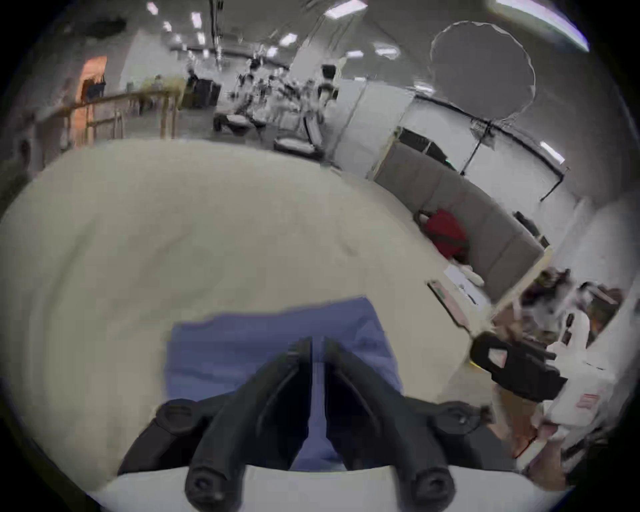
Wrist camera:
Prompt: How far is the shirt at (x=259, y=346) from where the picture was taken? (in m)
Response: 0.184m

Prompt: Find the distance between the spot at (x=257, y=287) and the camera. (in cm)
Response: 24.1cm

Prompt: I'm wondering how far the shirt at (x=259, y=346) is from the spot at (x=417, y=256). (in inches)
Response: 20.3in

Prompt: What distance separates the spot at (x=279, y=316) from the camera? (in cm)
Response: 22.3cm

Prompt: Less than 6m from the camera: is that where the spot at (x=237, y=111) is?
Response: Yes

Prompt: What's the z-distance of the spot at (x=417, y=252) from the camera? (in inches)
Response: 22.0in

